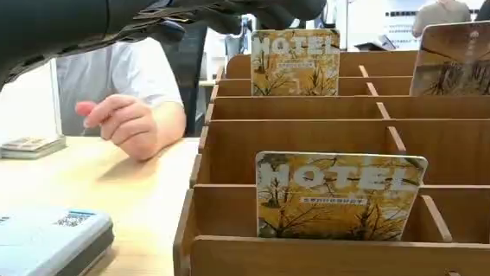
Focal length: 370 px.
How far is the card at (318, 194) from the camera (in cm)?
10.5
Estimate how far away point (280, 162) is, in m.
0.10
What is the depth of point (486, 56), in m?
0.17
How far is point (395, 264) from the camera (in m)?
0.11
